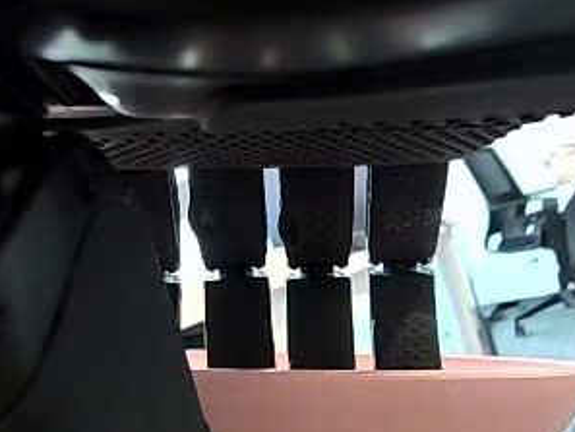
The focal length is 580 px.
how much further is the point at <326, 417> than the point at <364, 109> from the cam -> ~0.042 m
Ranking the point at <88, 70> and the point at <403, 126> by distance from the camera, which comes out farther? -> The point at <403, 126>
Is the distance from the camera to the point at <60, 130> smaller than the distance from the camera to the point at <434, 194>? (yes/no) -> Yes
Find the depth of the point at <210, 165>. -> ~0.096 m
How far is it from the point at <210, 165> over to the point at <403, 126>? -> ~0.034 m
